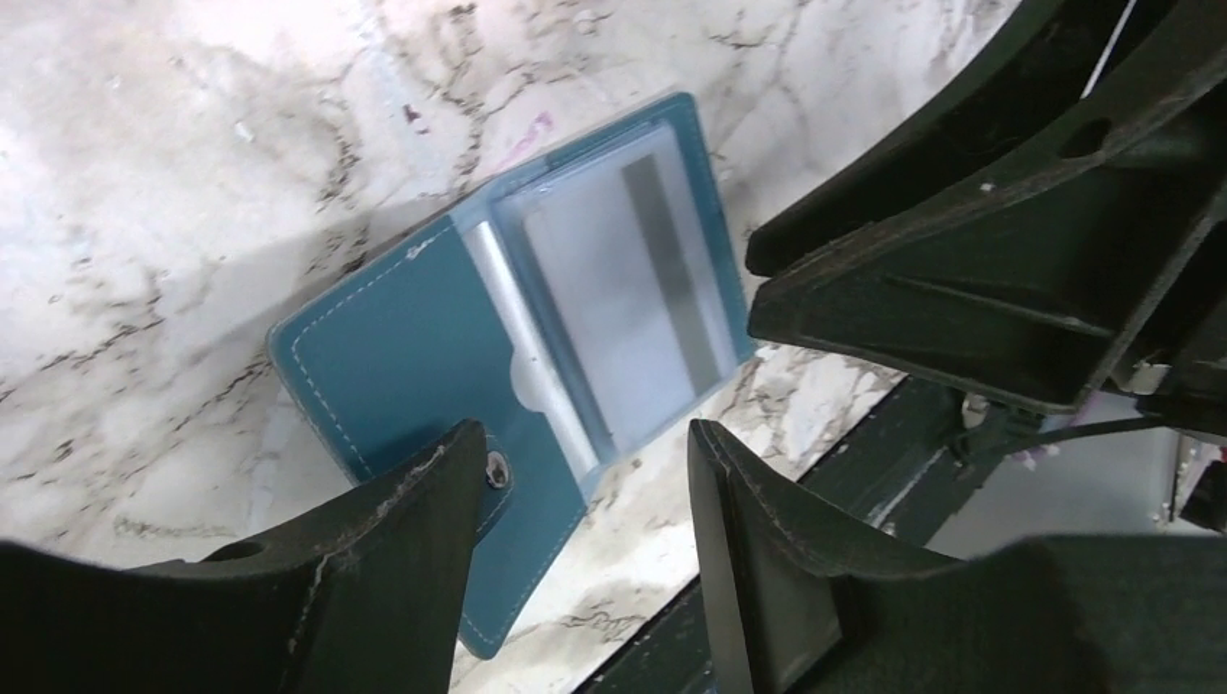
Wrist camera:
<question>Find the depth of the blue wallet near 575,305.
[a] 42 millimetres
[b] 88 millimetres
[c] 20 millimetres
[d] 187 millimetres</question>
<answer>[d]</answer>
